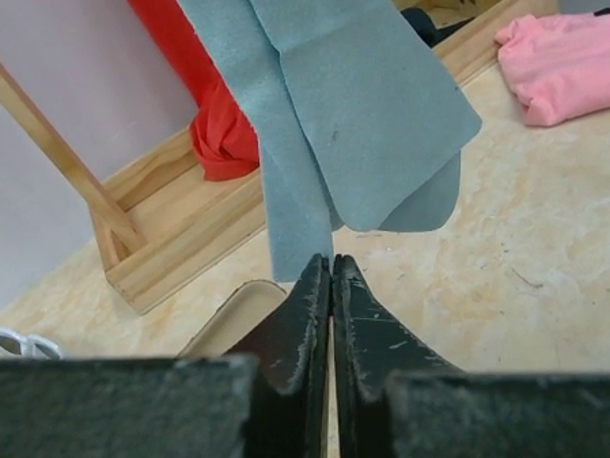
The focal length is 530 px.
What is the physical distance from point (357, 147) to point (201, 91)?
1.925 ft

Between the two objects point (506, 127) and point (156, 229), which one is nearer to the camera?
point (506, 127)

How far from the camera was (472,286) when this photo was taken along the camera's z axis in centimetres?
36.2

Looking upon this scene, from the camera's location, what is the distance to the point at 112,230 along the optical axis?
560 mm

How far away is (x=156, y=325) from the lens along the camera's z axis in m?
0.489

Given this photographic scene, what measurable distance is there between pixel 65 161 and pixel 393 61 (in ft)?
1.501

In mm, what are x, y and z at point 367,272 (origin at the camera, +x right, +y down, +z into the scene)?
(49, 34, 418)

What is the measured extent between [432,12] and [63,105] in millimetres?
505

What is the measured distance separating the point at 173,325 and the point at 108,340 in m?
0.074

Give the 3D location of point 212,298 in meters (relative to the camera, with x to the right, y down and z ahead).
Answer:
(-0.082, 0.061, 0.481)

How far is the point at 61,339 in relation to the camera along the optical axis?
542 millimetres

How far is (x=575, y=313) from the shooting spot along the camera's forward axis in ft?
1.022

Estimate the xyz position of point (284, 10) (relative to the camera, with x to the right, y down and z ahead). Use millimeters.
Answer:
(-4, -48, 114)

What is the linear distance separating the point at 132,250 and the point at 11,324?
0.554ft

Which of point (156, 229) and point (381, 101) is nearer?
point (381, 101)

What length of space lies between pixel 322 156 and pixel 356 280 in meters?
0.031

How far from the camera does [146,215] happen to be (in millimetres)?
652

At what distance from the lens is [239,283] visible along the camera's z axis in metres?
0.481

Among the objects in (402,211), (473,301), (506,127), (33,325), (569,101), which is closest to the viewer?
(402,211)

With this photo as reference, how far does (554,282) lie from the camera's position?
13.11 inches

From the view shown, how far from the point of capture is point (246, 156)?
0.598m

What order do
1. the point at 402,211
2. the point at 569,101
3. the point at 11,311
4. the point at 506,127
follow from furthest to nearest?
the point at 11,311
the point at 506,127
the point at 569,101
the point at 402,211

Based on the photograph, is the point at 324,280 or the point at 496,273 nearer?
the point at 324,280
